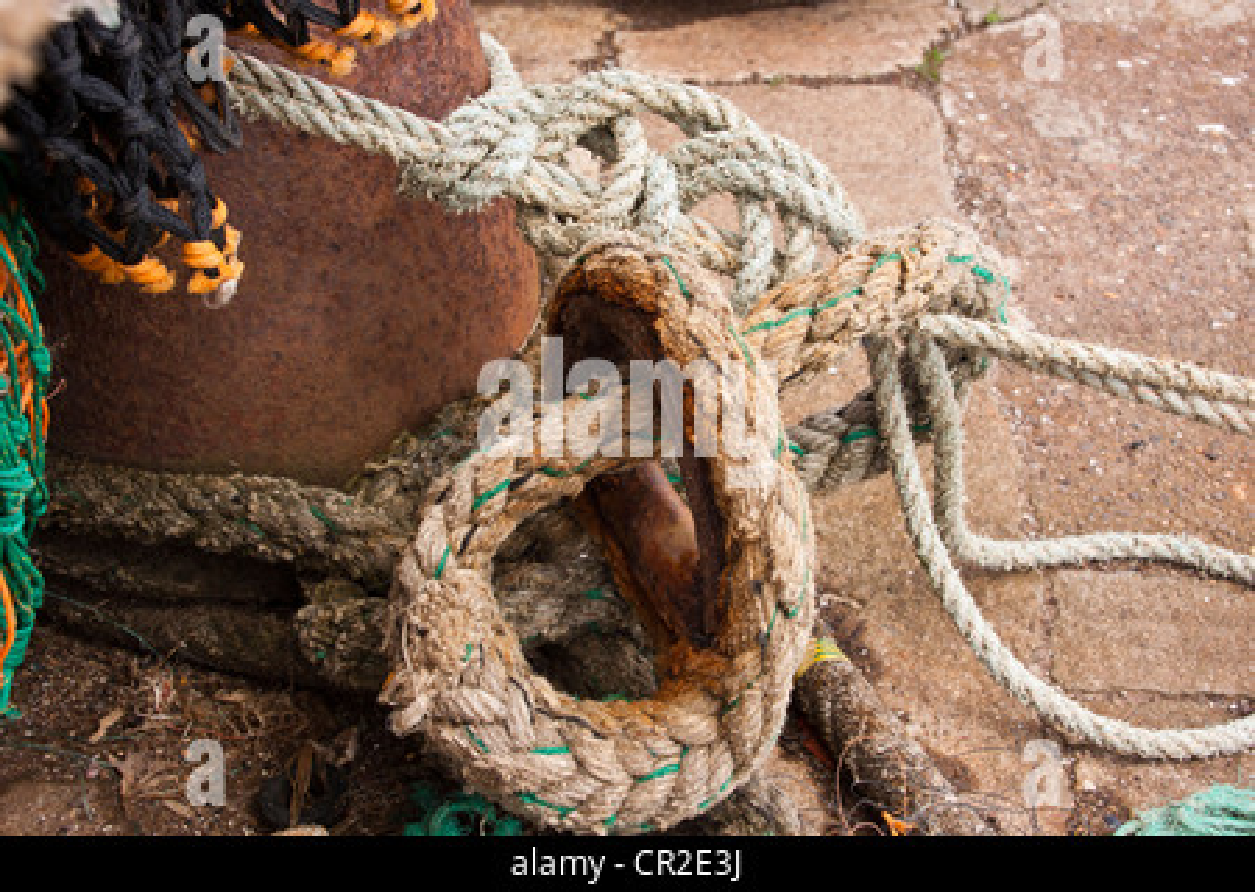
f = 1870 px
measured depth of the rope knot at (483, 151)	1.68 meters
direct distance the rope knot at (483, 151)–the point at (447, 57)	0.11 meters
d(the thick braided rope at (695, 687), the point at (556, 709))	0.12 meters
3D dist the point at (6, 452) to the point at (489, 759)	0.44 meters
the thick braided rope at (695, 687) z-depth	1.56 meters
